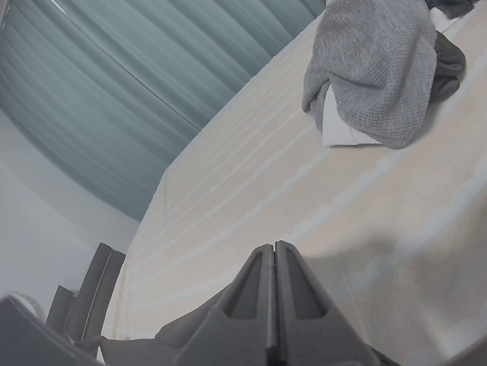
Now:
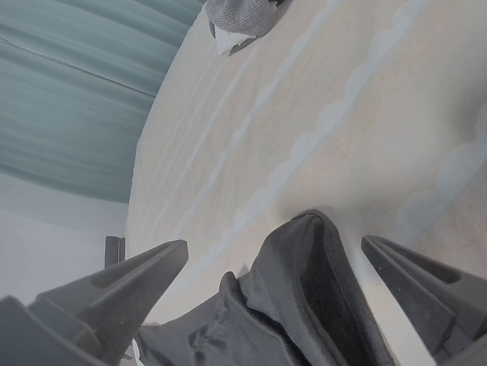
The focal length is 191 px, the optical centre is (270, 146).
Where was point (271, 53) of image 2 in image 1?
[418, 184]
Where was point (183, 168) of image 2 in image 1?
[240, 263]
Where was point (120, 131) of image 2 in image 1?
[153, 151]
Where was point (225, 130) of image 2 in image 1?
[333, 261]
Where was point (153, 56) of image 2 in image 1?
[209, 92]
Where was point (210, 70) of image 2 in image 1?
[295, 151]
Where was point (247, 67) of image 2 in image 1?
[373, 185]
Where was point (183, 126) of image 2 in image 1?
[243, 202]
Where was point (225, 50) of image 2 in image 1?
[336, 144]
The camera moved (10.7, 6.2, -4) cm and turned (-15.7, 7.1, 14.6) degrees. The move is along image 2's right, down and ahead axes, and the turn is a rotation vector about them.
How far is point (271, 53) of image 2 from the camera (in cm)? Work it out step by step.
Same point in image 1: (418, 184)
Lens distortion: too large to triangulate
Depth by eye ≈ 19.3 cm
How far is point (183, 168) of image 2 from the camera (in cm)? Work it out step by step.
Same point in image 1: (240, 263)
Lens distortion: too large to triangulate
Depth by eye ≈ 30.4 cm
